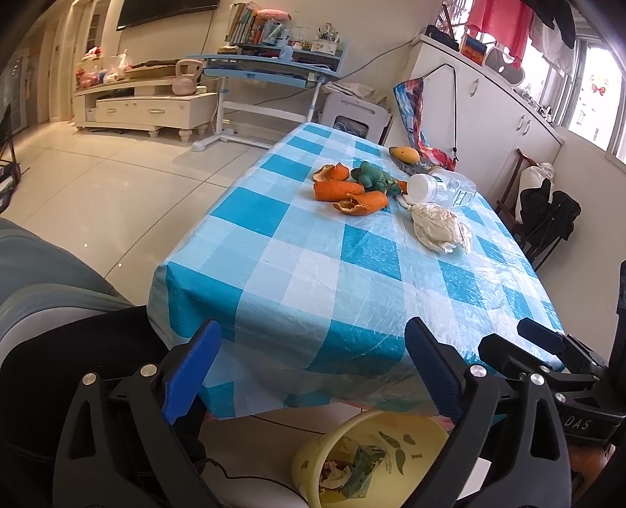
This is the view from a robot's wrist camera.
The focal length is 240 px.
In this photo, of point column 365, row 96 and the yellow bin located at column 368, row 457, the more distant one is point column 365, row 96.
In this photo, of the mango located at column 406, row 154 and the blue-and-white checked table located at column 313, row 281, the more distant one is the mango.
In this photo, of the crumpled white paper located at column 440, row 227 and point column 123, row 241, the more distant one is point column 123, row 241.
In this photo, of the colourful bag located at column 415, row 113 and the green crumpled wrapper located at column 372, row 176, the more distant one is the colourful bag.
In this photo, of point column 345, row 376 and point column 133, row 300, the more distant one is point column 133, row 300.
